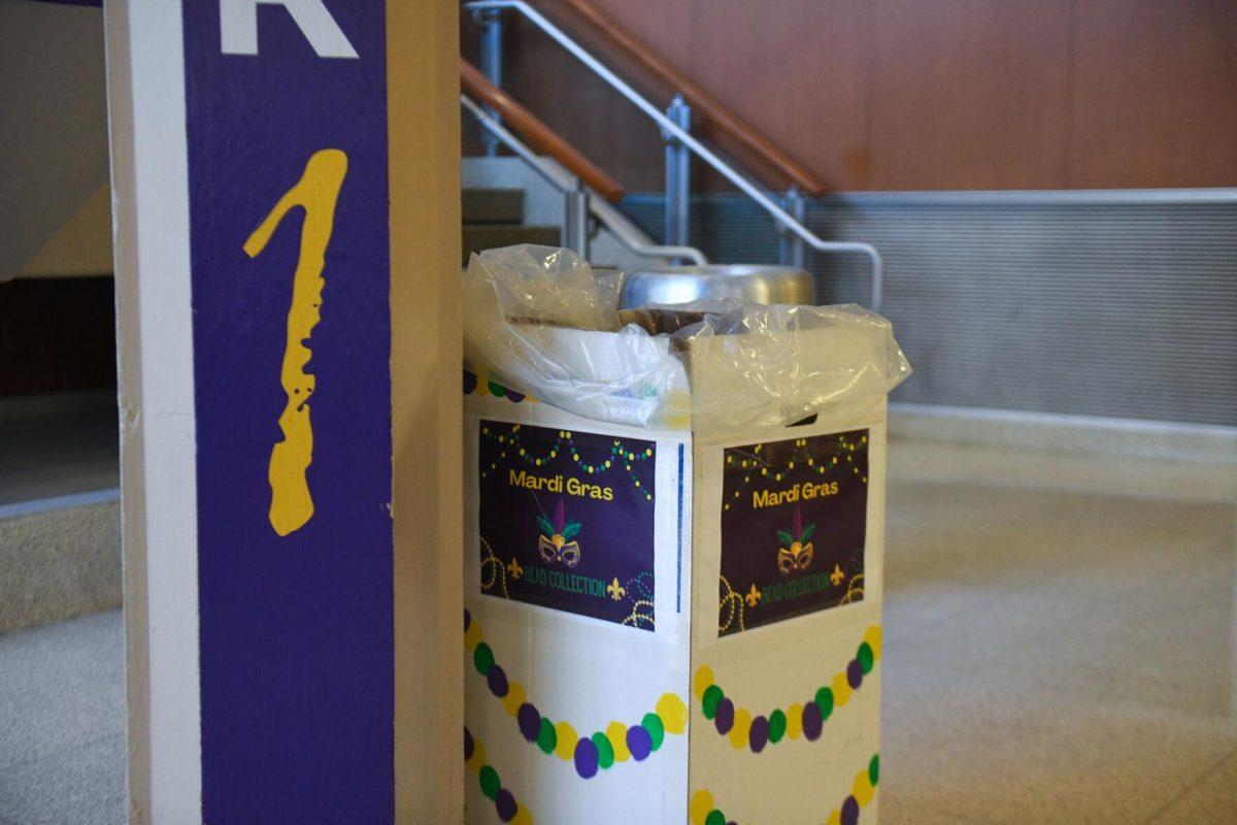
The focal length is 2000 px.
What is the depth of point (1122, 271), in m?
5.511
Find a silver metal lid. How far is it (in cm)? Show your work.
Location: (717, 284)
Endpoints: (624, 286), (814, 284)
Apparent size = √((814 - 624)² + (286 - 284)²) = 190 px
True size ≈ 42.5 cm
Depth = focal length · true size / apparent size = 2000 · 42.5 / 190 = 447.4 cm
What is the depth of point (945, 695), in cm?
330.0
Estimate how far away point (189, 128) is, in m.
2.291
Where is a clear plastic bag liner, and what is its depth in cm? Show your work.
Location: (657, 367)
Endpoints: (464, 320), (902, 378)
Apparent size = √((902 - 464)² + (378 - 320)²) = 442 px
True size ≈ 55.7 cm
Depth = focal length · true size / apparent size = 2000 · 55.7 / 442 = 252.0 cm
